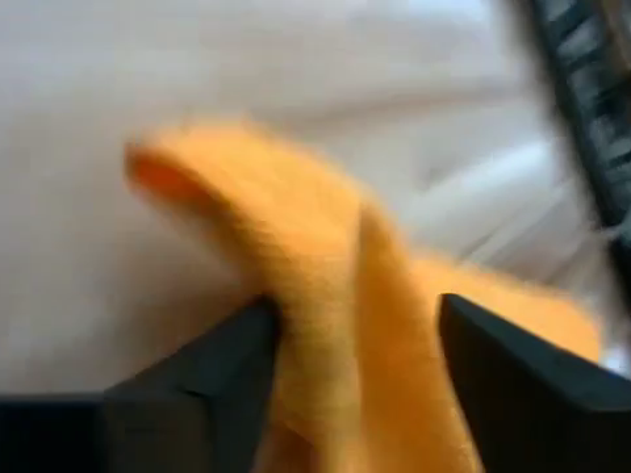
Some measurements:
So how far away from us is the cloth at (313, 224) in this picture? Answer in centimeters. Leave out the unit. 11.5
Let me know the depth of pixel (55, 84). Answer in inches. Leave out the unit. 4.7
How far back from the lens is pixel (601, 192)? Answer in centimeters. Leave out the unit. 45.9
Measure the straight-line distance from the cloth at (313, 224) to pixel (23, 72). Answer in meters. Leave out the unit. 0.088
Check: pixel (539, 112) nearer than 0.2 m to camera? no
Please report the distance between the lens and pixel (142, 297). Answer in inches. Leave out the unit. 4.8
